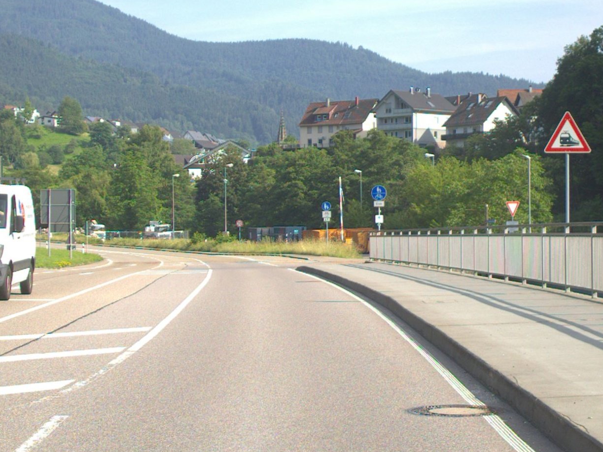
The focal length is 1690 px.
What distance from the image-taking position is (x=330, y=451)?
11237mm

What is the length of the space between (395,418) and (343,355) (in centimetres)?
596

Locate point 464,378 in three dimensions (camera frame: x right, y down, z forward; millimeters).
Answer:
(1557, 1453, 16186)

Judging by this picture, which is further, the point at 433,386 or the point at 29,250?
the point at 29,250

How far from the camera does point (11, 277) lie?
107ft

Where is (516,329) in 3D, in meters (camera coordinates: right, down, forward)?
(2.56, 1.22, 20.12)

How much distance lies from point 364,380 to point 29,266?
18324mm

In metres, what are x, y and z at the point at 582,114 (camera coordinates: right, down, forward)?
(5.08, -2.00, 30.61)

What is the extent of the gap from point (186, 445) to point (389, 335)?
1105 centimetres

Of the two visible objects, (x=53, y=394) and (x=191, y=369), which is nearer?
(x=53, y=394)

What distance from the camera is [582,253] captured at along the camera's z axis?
94.9ft

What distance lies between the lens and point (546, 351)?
1695 centimetres

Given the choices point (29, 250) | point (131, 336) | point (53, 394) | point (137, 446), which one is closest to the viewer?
point (137, 446)

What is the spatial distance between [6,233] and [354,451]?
22.9 m

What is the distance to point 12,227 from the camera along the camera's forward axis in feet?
110

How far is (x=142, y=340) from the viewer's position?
20.9 meters

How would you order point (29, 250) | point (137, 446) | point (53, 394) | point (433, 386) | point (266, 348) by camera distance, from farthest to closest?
point (29, 250) → point (266, 348) → point (433, 386) → point (53, 394) → point (137, 446)

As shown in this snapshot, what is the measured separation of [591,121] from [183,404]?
1771 cm

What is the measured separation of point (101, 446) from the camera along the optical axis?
445 inches

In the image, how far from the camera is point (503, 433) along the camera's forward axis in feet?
39.9

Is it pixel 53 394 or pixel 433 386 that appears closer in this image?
pixel 53 394

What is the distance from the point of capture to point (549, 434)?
12.0 meters

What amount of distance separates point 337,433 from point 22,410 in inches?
106
